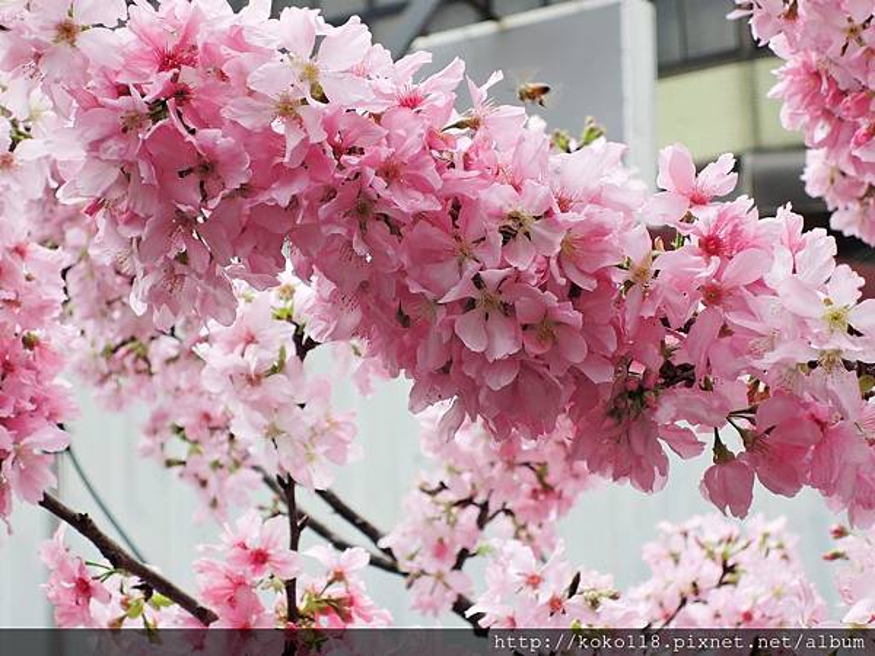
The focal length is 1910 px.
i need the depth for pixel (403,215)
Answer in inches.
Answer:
Roughly 32.5 inches.
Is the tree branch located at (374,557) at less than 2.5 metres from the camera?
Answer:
Yes.
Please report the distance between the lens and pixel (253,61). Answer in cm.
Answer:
Roughly 82.2 centimetres.
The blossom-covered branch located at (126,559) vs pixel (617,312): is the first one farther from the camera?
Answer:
Yes.
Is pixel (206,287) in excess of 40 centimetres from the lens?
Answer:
Yes.
